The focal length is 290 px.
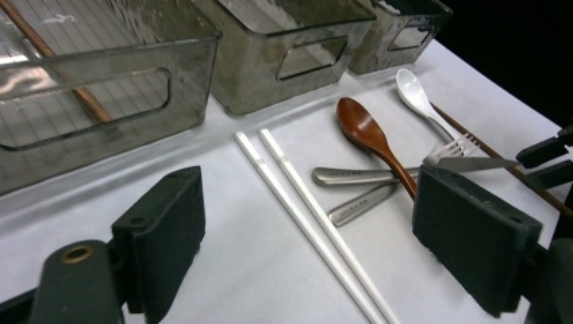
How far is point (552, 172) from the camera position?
290 millimetres

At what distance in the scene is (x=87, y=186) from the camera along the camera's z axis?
16.9cm

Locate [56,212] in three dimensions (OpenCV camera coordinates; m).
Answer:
(-0.123, 0.027, 0.156)

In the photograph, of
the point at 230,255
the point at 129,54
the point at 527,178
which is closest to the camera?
the point at 129,54

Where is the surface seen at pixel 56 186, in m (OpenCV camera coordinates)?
(-0.130, 0.014, 0.164)

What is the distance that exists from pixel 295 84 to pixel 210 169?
0.113 metres

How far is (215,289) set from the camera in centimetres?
15.8

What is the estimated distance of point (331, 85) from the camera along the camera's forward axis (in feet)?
1.052

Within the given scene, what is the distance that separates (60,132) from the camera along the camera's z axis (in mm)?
182

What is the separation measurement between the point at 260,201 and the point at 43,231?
119 millimetres

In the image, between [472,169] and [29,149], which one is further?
[472,169]

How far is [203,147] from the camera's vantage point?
214 millimetres

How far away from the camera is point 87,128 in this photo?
0.158 meters

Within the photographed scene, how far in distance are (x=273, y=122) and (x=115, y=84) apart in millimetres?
126

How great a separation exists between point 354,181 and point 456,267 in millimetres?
152

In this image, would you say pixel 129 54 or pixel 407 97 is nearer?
pixel 129 54

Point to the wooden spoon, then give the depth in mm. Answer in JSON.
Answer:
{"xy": [368, 135], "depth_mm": 261}

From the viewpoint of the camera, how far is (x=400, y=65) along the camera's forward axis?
405 millimetres
